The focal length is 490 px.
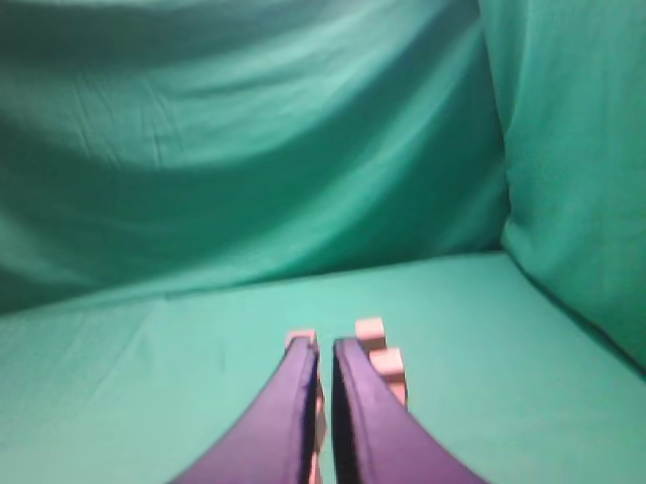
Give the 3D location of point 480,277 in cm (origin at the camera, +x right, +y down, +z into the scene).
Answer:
(20.1, 7.0, 64.0)

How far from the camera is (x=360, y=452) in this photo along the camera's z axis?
7.3 centimetres

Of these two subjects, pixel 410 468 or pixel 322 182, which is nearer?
pixel 410 468

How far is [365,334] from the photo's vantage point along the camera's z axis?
20.57 inches

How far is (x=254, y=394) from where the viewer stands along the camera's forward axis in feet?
1.633

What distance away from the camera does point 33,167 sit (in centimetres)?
71.8

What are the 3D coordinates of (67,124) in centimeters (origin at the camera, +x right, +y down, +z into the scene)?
(-35.8, -13.8, 69.3)

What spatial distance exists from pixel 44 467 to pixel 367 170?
506mm

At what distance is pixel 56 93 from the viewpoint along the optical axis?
0.677 m

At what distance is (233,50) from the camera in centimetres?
66.0

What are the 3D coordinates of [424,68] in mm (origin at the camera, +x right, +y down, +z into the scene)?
(134, -211, 673)

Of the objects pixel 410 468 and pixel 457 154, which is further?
pixel 457 154

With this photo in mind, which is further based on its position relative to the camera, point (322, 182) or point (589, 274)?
point (322, 182)

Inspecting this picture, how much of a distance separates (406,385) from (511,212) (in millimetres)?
340

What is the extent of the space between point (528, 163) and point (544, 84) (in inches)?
4.31

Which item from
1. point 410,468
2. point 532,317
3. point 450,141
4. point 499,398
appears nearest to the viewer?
point 410,468

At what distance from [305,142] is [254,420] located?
0.632 metres

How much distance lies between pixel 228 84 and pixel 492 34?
34.7 cm

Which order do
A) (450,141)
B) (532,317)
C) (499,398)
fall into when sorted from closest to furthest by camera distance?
(499,398)
(532,317)
(450,141)

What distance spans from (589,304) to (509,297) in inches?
4.23

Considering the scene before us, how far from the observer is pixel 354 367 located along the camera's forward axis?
0.098 metres

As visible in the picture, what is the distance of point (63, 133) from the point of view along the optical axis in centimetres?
69.8

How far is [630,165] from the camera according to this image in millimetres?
397
